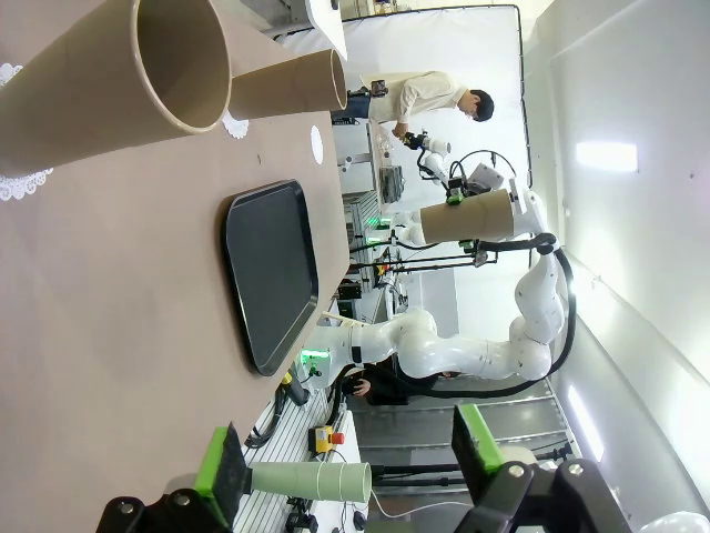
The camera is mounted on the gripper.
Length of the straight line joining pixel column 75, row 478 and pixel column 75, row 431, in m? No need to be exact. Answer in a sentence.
Pixel column 75, row 478 and pixel column 75, row 431 are 0.04 m apart.
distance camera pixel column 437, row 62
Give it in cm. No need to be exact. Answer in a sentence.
The estimated depth of pixel column 437, row 62 from the camera is 307 cm.
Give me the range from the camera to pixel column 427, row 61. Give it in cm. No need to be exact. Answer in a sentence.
The distance between the lens and pixel column 427, row 61 is 307 cm.
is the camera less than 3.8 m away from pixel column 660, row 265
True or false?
True
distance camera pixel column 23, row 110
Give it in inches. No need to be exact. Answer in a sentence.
The distance from the camera to pixel column 23, row 110 is 6 in.
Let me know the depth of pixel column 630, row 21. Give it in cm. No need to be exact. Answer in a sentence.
Pixel column 630, row 21 has a depth from the camera of 182 cm.
